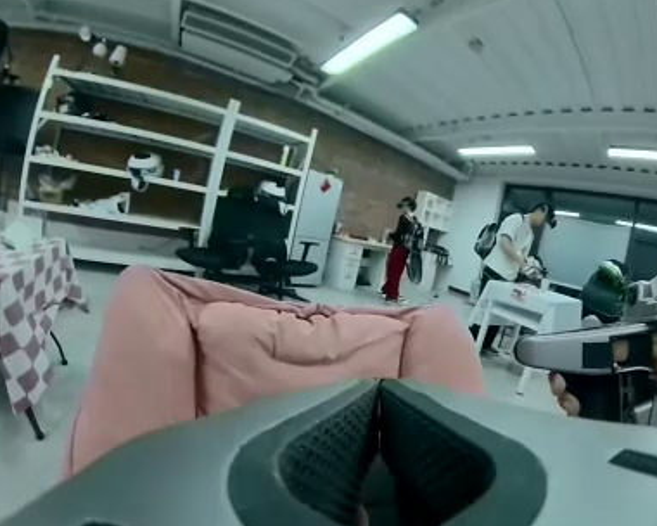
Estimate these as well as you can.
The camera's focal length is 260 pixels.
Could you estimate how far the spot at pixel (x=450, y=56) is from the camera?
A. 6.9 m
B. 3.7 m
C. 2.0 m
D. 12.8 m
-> C.
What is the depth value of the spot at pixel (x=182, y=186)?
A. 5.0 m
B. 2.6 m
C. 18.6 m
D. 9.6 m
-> B.
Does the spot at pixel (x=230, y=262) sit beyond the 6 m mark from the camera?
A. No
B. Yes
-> A.
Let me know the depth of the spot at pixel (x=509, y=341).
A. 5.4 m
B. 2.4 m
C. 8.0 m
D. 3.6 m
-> B.
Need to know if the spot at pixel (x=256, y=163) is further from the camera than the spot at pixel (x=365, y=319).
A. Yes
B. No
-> A.
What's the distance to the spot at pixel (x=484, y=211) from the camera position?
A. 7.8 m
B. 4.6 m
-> B.
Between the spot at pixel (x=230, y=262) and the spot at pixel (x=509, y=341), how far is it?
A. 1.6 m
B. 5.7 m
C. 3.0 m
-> C.
